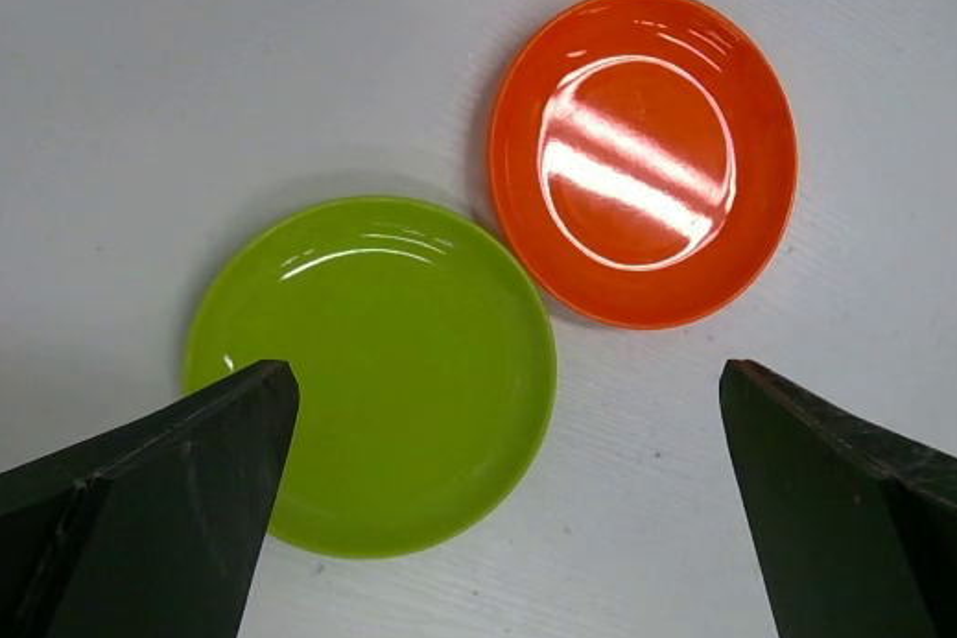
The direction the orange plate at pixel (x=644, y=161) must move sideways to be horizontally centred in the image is left.
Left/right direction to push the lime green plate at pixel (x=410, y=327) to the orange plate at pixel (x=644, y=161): right.
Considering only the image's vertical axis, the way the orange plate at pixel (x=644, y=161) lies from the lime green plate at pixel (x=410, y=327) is up.
